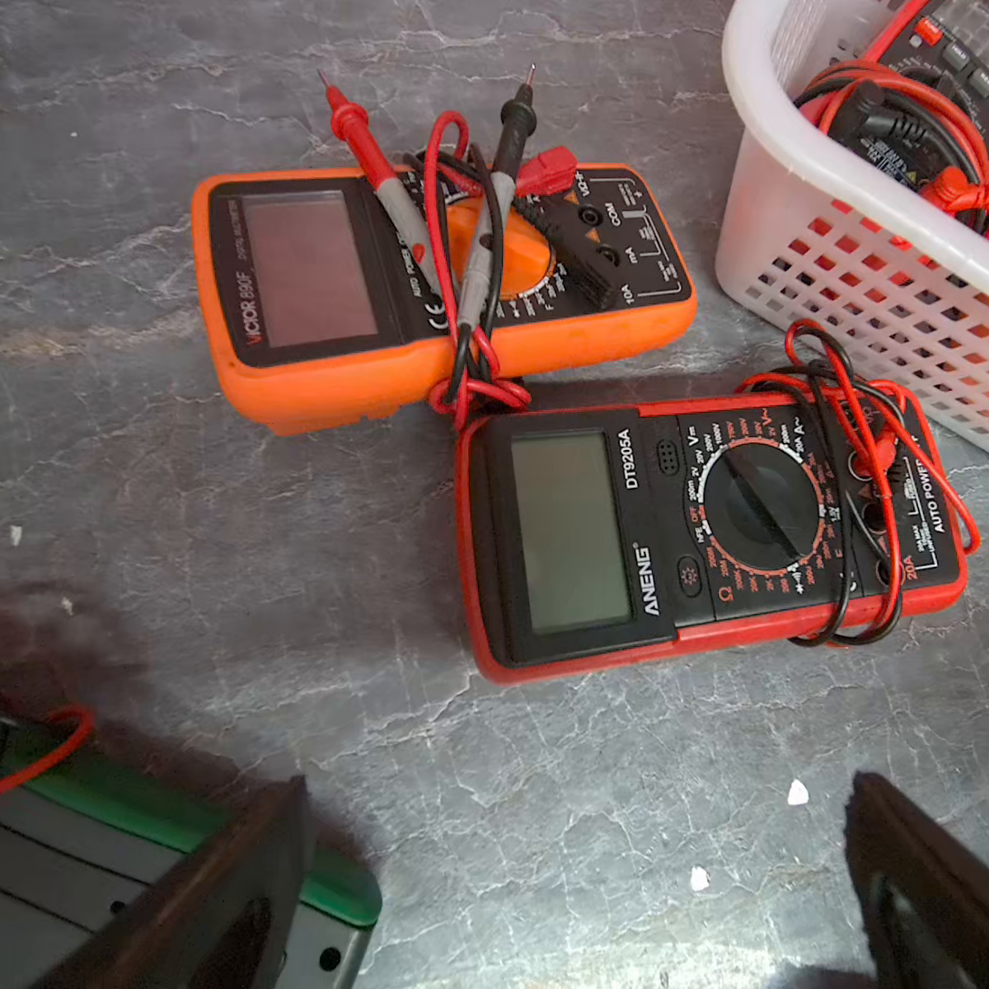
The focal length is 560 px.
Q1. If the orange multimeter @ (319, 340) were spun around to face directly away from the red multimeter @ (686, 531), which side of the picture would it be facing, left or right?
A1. Left.

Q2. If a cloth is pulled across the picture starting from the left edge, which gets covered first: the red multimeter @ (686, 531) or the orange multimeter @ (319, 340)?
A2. The orange multimeter.

